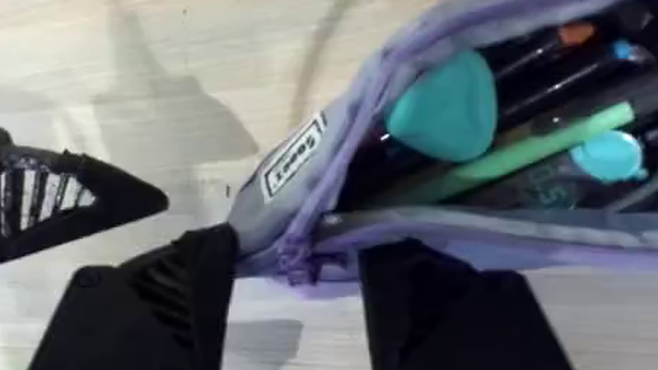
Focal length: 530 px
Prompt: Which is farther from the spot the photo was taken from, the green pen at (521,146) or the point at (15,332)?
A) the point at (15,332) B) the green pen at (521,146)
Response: A) the point at (15,332)

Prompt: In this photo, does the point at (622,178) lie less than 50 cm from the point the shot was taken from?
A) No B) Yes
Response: B) Yes

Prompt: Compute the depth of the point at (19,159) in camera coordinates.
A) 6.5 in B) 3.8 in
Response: A) 6.5 in

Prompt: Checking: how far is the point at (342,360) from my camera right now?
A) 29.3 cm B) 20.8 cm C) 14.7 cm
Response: A) 29.3 cm

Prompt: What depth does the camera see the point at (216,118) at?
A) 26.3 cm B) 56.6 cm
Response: A) 26.3 cm

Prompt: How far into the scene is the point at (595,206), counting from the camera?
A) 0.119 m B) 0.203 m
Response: B) 0.203 m

